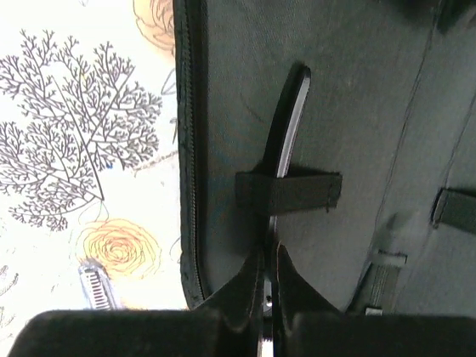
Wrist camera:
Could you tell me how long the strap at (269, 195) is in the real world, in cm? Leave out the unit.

4.3

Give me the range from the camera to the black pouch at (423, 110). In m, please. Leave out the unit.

0.128

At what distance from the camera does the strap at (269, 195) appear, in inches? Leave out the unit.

5.0

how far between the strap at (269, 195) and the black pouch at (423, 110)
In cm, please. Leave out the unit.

6.8

